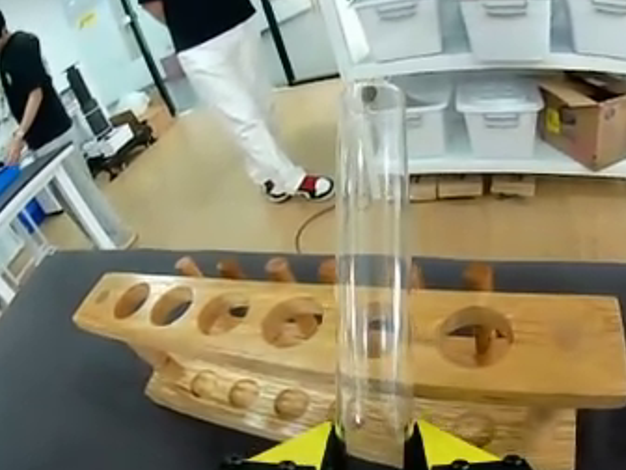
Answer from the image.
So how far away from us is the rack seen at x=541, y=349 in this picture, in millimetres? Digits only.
89
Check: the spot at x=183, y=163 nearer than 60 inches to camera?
no
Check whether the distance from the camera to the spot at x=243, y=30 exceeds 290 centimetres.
no
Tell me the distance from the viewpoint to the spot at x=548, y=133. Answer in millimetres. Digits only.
1264
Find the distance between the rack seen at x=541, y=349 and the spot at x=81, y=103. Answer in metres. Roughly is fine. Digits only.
4.20
